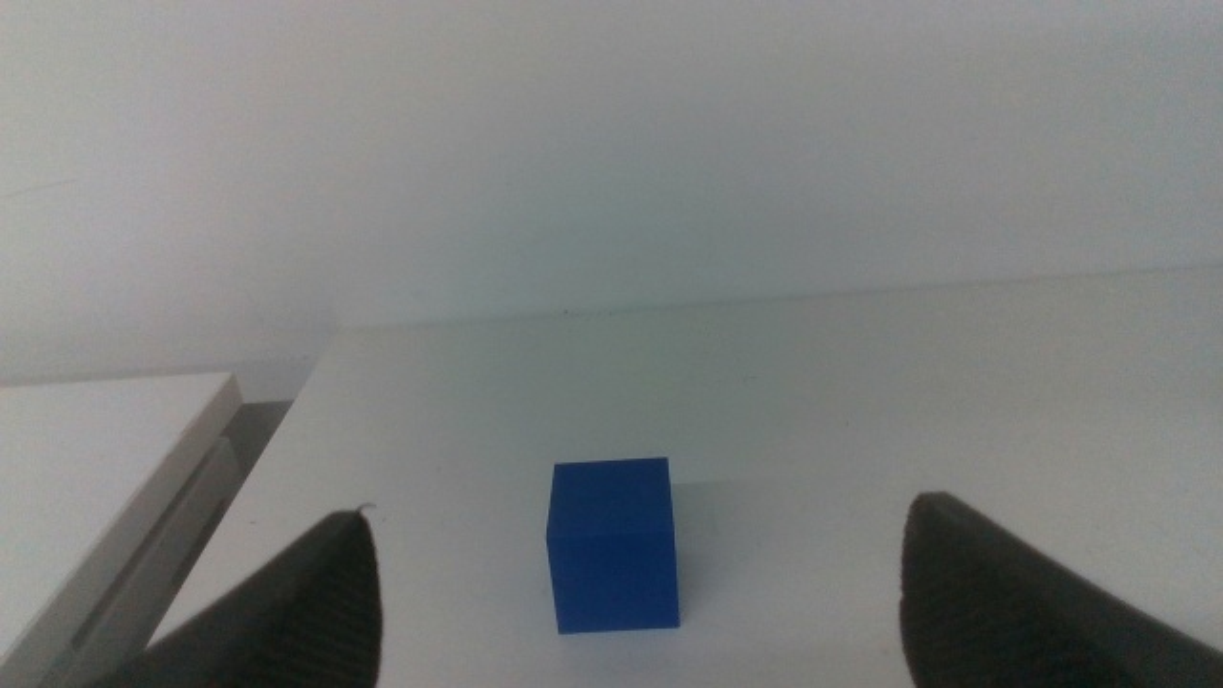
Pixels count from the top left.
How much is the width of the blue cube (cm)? 4.8cm
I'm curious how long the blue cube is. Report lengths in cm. 6.9cm
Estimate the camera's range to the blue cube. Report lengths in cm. 35.0cm
